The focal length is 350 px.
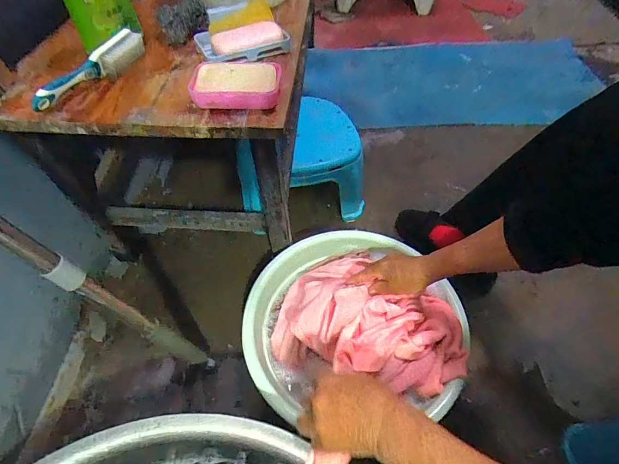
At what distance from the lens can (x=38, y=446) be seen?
57.7 centimetres

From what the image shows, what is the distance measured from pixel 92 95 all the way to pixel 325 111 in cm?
52.2

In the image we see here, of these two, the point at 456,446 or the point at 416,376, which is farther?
the point at 416,376

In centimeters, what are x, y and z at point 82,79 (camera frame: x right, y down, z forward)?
(-28.9, -19.4, 44.6)

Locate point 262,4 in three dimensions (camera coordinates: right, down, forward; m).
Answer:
(-0.075, -0.369, 0.568)

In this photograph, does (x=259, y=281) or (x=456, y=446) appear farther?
(x=259, y=281)

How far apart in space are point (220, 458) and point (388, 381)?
0.851 ft

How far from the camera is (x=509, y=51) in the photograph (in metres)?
1.294

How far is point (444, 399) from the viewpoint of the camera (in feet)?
1.698

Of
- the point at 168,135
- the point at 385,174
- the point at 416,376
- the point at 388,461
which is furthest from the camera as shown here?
the point at 385,174

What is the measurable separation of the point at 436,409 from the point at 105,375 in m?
0.591

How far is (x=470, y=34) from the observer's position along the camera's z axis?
1593 millimetres

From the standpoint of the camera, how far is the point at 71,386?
2.141ft

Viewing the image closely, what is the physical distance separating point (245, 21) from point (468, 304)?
687mm

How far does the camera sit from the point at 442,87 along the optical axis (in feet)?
4.023

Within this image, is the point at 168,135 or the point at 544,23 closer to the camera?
the point at 168,135

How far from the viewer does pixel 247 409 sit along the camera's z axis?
62.5cm

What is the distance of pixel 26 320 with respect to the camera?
606mm

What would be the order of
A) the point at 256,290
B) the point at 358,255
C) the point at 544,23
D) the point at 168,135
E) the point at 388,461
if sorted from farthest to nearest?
the point at 544,23 → the point at 358,255 → the point at 256,290 → the point at 168,135 → the point at 388,461

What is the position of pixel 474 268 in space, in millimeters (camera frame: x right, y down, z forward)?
(219, 49, 468)

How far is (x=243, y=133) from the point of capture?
0.424 metres

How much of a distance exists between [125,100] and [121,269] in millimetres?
466

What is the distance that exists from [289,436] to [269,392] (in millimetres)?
111
